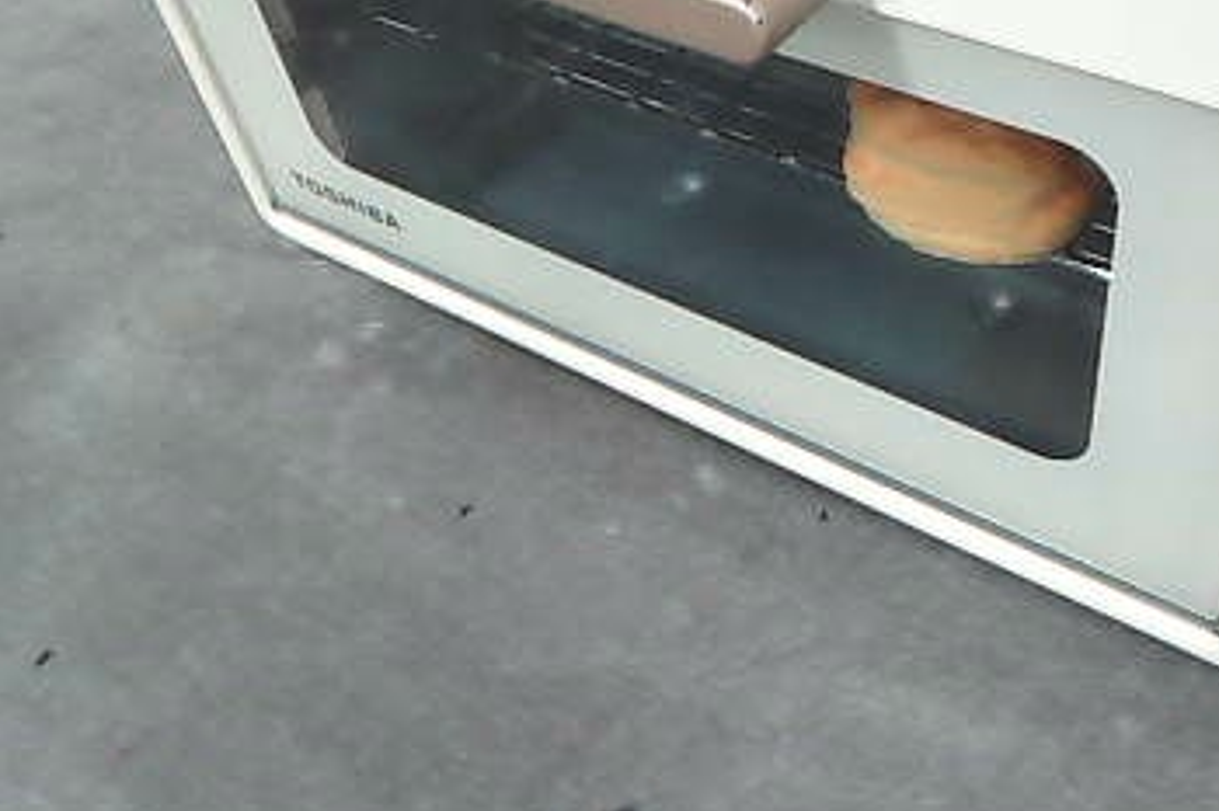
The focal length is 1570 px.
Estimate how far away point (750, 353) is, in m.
0.39
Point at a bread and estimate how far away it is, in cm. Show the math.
Pixel: (994, 203)
Opposite edges: (845, 150), (1081, 225)
Size in pixels = sqrt((1081 - 845)^2 + (225 - 150)^2) = 248 px
Real size ≈ 4.9 cm
Depth = focal length * real size / size in pixels = 1570 * 4.9 / 248 = 31.0 cm
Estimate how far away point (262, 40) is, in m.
0.43
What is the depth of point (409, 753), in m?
0.40
